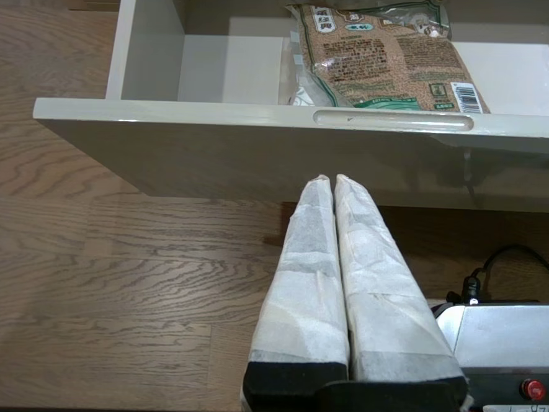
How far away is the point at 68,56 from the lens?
1063 mm

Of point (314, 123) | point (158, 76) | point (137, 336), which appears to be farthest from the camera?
point (137, 336)

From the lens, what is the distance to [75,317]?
89.5 centimetres

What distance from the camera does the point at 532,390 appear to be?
1.849 ft

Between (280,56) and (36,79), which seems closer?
(280,56)

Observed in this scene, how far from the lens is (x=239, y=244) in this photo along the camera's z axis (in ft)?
2.984

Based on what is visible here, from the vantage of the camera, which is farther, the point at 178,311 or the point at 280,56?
the point at 178,311

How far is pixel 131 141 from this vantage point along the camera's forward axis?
14.26 inches

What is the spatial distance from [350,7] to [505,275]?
25.68 inches

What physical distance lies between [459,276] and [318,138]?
67.9 centimetres

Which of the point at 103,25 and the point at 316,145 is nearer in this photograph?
the point at 316,145

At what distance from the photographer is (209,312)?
87.8cm

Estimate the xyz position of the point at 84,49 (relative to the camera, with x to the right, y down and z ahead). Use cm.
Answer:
(-48.6, -39.9, 106.4)

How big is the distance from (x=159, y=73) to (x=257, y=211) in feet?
1.542

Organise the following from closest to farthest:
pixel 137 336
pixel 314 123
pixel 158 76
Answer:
pixel 314 123 < pixel 158 76 < pixel 137 336

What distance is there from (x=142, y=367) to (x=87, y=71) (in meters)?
0.732

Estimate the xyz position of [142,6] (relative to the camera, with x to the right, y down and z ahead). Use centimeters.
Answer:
(-13.7, -20.7, 43.0)

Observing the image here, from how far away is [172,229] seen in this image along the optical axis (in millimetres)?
929

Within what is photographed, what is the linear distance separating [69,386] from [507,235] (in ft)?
3.274

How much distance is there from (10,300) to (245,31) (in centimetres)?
78.2

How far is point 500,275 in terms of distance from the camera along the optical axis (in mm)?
856

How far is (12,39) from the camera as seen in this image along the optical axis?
1086 mm

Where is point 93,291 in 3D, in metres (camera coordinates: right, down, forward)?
(-0.397, 0.188, 0.906)
